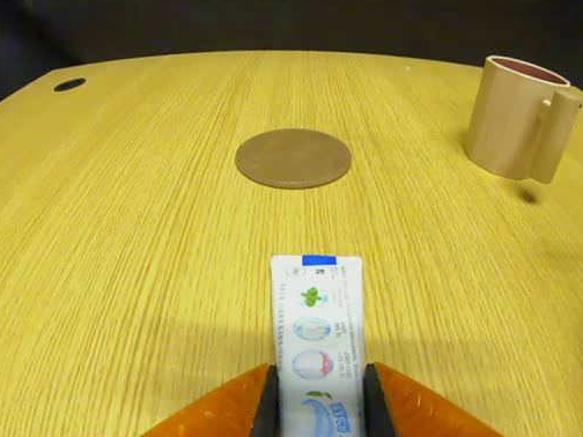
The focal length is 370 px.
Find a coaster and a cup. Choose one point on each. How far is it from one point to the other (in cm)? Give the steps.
Coaster: pixel (293, 158), depth ≈ 29.5 cm
Cup: pixel (519, 118), depth ≈ 24.9 cm
Offset in the image plane ≈ 18.1 cm
Depth offset = 29.5 - 24.9 = 4.6 cm
Total distance = sqrt(offset in the image plane^2 + depth offset^2) = sqrt(18.1^2 + 4.6^2) = 18.7 cm
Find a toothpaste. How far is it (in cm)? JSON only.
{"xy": [318, 377], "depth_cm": 12.8}
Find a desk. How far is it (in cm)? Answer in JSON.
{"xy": [74, 261], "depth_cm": 19.6}
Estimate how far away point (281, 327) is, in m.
0.138
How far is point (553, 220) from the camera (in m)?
0.251
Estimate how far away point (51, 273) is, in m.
0.187
